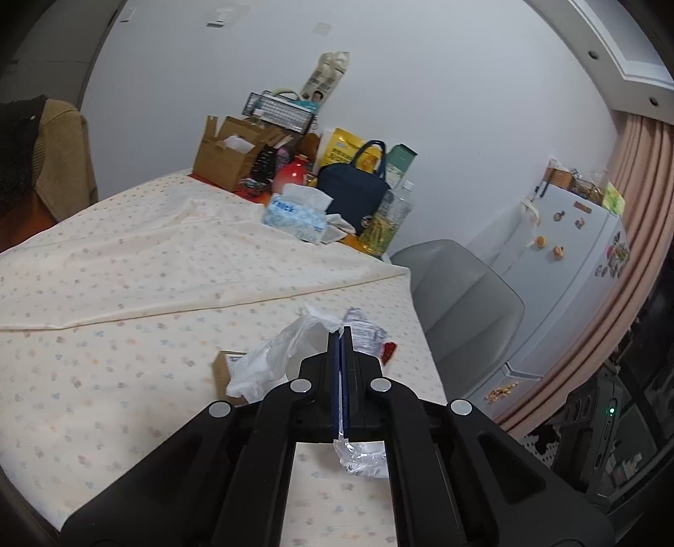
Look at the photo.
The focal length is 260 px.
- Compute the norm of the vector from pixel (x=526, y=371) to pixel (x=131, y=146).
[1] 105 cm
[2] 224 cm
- 2
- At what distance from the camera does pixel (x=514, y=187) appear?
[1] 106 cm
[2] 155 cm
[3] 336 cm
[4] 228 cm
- 1
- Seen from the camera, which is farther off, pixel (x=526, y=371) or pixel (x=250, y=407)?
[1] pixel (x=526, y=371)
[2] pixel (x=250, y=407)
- 1
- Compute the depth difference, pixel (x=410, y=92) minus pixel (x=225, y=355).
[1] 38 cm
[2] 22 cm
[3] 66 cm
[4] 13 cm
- 3
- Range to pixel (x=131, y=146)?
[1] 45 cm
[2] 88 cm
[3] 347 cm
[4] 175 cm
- 2
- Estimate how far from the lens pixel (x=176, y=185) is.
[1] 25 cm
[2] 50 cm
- 2
